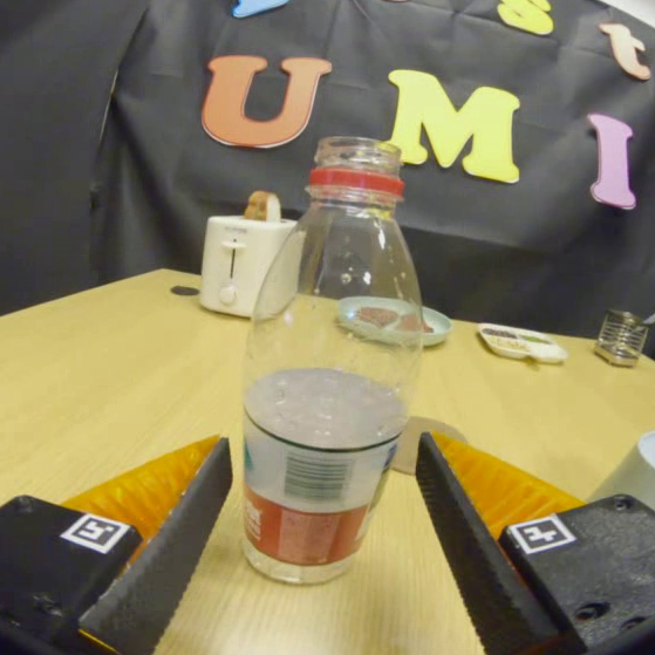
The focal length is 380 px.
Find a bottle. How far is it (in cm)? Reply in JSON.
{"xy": [338, 313], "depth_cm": 11.1}
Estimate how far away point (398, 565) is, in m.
0.145
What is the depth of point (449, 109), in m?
0.793
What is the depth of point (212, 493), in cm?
11.2
